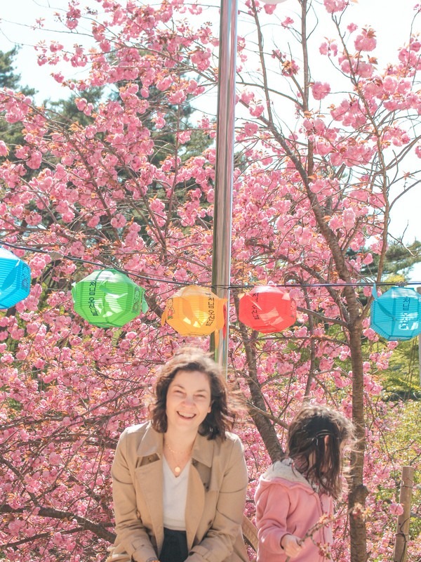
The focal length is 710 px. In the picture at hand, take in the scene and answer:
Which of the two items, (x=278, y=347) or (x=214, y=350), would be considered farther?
(x=278, y=347)

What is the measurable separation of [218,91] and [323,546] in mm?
2301

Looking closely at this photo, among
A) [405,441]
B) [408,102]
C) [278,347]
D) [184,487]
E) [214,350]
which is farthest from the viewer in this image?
[405,441]

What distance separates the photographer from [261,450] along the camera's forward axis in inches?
263

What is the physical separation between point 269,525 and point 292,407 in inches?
163

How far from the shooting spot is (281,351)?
6371 mm

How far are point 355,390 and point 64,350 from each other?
9.19 ft

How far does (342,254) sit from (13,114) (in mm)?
3105

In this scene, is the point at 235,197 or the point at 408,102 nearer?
the point at 408,102

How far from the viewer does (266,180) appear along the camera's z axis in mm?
6227

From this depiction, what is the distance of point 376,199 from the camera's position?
5.68 meters

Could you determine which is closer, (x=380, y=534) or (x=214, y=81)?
(x=214, y=81)

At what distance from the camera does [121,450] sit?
9.36 ft

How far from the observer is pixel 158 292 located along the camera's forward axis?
572 cm

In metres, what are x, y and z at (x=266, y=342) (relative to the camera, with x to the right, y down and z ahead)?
(0.54, 0.59, 6.89)

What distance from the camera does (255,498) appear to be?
288 centimetres

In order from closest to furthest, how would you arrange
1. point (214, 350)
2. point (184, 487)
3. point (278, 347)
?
point (184, 487), point (214, 350), point (278, 347)

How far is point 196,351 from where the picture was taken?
3135mm

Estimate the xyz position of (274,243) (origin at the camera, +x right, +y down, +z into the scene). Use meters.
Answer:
(0.54, -0.32, 6.07)

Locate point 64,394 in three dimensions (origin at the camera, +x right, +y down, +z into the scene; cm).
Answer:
(-137, 106, 670)

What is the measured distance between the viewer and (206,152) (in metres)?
7.09

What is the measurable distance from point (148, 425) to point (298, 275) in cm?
338

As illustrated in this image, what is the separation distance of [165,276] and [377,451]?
252cm
